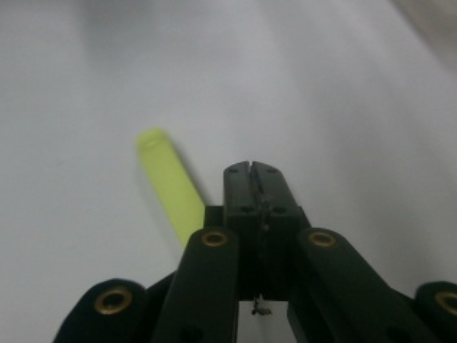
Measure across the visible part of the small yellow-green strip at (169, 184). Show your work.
Physical size ≈ 1.3 cm
Edges: (155, 192), (188, 176)
Apparent size = √((188 − 155)² + (192 − 176)²) = 37 px
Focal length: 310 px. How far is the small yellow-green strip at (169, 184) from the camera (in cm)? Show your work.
Distance from the camera = focal length × physical size ÷ apparent size = 310 × 1.3 ÷ 37 = 10.9 cm
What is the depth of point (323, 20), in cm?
15.9
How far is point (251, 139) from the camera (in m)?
0.13
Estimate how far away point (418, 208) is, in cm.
11.1
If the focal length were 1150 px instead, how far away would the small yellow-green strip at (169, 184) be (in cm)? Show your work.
Distance from the camera = focal length × physical size ÷ apparent size = 1150 × 1.3 ÷ 37 = 40.4 cm
